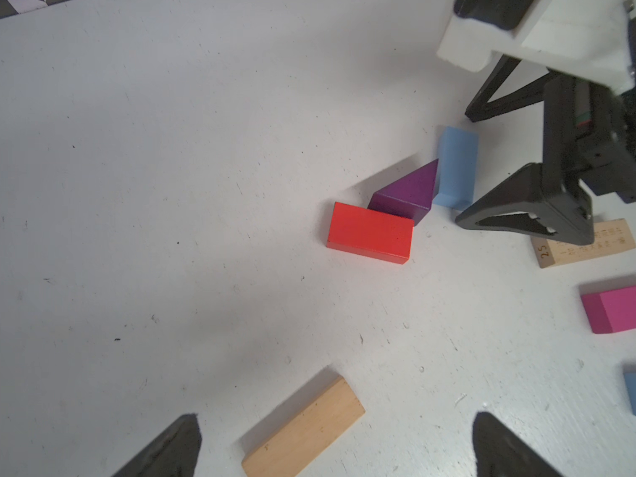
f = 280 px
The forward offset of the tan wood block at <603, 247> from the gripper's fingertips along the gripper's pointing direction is 137 millimetres.
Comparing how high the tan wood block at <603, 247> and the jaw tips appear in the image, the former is higher.
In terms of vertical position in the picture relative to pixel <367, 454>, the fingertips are further up.
